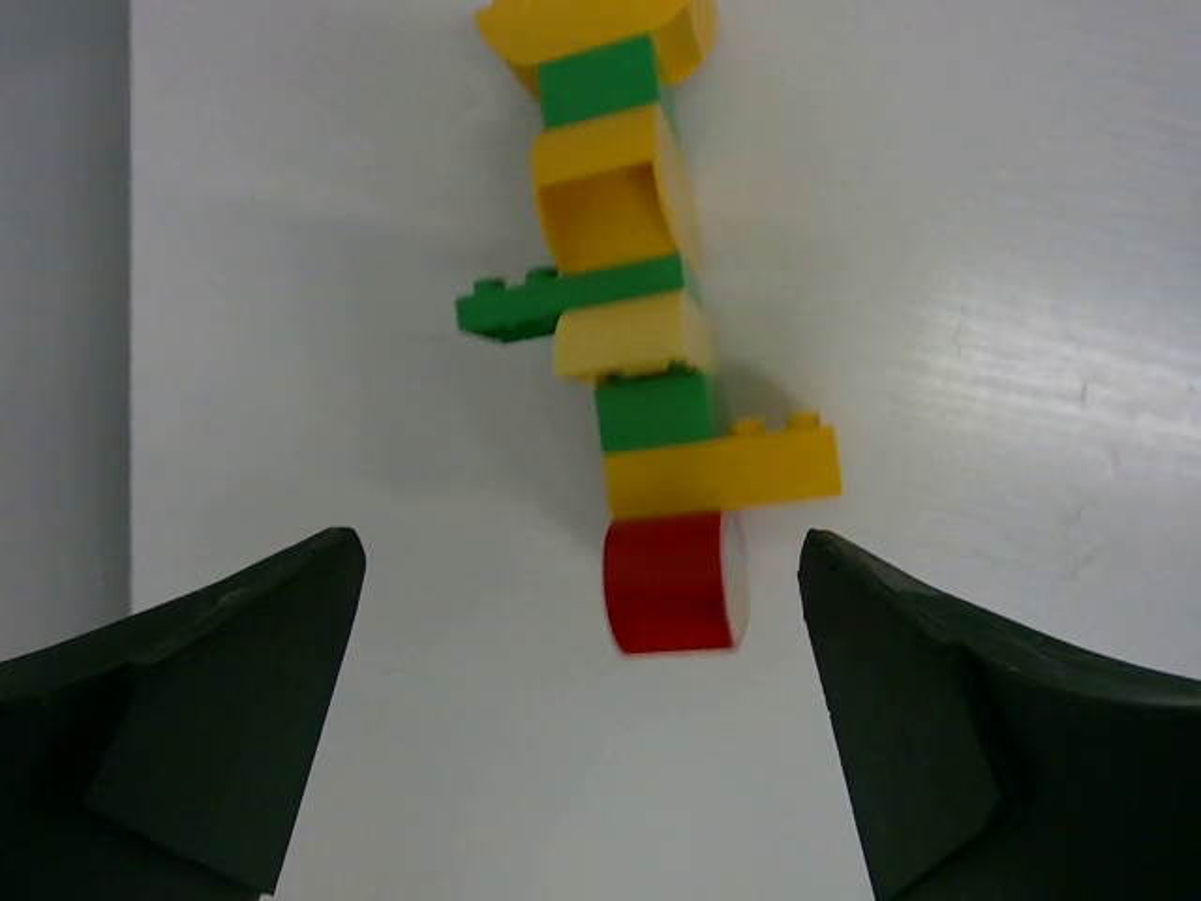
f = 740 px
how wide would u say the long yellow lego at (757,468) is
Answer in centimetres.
Just about 1.9 cm.
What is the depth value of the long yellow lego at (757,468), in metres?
Depth: 0.196 m.
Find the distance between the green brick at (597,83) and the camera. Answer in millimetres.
It's roughly 189 mm from the lens.
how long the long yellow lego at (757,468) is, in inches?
Approximately 2.5 in.
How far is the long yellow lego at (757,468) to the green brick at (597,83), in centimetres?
About 10.9 cm apart.
